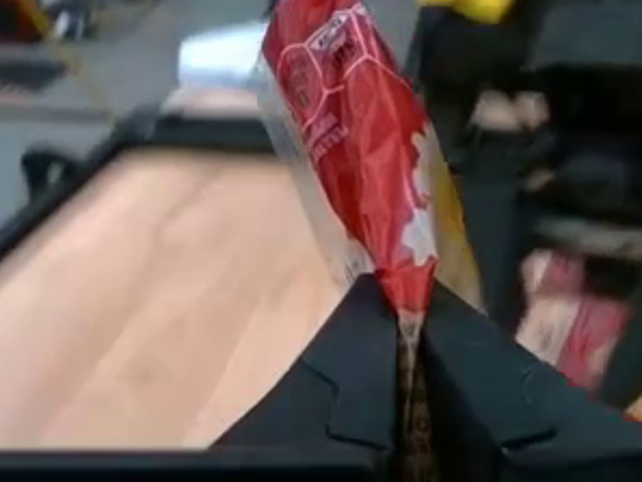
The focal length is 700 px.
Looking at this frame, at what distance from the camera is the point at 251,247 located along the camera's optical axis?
630 mm

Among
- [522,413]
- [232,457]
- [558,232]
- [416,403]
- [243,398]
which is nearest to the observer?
[232,457]

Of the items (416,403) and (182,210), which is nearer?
(416,403)

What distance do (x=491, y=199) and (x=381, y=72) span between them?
0.183 m

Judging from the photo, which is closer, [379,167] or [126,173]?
[379,167]

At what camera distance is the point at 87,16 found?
4.620 meters

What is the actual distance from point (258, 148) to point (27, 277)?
0.277 metres

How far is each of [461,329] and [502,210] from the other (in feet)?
0.652

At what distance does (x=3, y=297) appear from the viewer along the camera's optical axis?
23.69 inches

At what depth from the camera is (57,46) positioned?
4138 millimetres

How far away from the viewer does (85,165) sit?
0.752 m

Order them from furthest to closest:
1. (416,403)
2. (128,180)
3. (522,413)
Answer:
1. (128,180)
2. (416,403)
3. (522,413)

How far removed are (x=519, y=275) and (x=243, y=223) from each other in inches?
16.40

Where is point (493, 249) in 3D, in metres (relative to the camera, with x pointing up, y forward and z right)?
(-0.003, 0.267, 0.066)

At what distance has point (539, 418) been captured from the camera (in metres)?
0.064

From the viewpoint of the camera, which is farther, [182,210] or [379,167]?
[182,210]

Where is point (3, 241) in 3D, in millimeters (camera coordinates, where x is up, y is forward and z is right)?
(1, 654, -295)

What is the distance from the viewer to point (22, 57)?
4017mm

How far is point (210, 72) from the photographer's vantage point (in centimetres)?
173.4

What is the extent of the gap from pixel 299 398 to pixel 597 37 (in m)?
0.225

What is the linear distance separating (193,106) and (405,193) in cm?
79.2

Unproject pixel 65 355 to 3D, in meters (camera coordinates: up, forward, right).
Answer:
(-0.085, 0.531, -0.190)

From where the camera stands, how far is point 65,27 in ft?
14.372
